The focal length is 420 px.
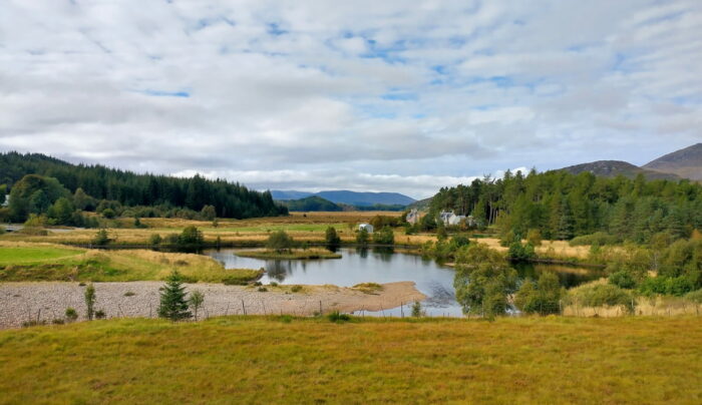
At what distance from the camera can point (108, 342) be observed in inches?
636

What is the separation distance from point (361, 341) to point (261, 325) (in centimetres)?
515

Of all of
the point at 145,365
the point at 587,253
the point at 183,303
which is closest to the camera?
the point at 145,365

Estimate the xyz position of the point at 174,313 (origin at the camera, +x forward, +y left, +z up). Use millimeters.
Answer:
(24438, 10246, -6451)

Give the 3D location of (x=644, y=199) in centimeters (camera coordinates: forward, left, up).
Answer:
(7900, -5521, 47)

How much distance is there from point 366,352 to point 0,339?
14.1 metres

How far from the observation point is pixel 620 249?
64875mm

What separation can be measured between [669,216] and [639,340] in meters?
65.8

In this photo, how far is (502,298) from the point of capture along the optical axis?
29.0 metres

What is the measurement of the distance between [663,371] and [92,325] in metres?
23.1

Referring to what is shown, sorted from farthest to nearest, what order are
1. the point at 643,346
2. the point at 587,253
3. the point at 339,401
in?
the point at 587,253, the point at 643,346, the point at 339,401

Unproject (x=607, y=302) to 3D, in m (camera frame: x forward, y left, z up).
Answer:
(30.22, -18.45, -7.18)

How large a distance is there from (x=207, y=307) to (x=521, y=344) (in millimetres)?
24489

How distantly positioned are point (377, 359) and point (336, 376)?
2255 millimetres

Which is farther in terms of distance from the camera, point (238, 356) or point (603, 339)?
point (603, 339)

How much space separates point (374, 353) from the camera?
15578mm

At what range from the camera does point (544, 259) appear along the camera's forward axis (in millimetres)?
70375

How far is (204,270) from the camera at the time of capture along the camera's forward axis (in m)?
51.1

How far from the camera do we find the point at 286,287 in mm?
43719

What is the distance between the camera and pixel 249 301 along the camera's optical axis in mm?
36625

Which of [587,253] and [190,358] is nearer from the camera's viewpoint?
[190,358]

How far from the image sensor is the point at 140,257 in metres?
56.2

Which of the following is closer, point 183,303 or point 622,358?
point 622,358
